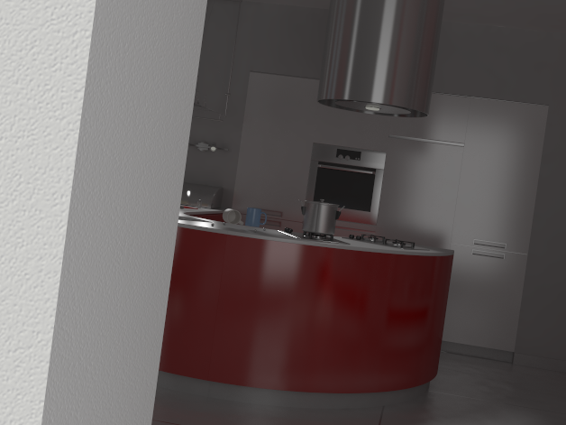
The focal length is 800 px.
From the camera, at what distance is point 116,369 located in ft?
2.75

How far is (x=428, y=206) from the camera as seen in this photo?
20.7 feet

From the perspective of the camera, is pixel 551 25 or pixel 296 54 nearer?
pixel 551 25

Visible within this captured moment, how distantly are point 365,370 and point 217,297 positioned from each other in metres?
0.90

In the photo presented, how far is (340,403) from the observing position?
4309 millimetres

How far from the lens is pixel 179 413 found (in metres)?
3.87

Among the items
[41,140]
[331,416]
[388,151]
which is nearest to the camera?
[41,140]

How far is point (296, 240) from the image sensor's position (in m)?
4.13

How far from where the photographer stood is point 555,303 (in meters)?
6.15

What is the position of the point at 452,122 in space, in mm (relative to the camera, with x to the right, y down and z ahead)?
(1344, -713, 6271)

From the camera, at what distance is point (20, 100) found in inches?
26.8

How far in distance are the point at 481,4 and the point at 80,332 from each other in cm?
537

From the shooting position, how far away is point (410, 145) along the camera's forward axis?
6.33m

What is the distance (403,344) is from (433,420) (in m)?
0.44

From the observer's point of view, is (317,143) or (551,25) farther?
(317,143)

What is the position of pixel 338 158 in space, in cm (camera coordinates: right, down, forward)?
(45, -44, 644)

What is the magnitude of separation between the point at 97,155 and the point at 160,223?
0.67 feet

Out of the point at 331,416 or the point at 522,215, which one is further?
the point at 522,215

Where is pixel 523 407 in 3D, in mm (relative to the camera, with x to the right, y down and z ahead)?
(1468, 1189, 4852)

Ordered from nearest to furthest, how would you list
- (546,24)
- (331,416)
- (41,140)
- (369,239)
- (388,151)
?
(41,140), (331,416), (369,239), (546,24), (388,151)

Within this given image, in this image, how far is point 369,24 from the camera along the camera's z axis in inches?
167

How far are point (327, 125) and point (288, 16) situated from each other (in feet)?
3.11

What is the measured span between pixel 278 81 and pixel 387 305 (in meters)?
2.75
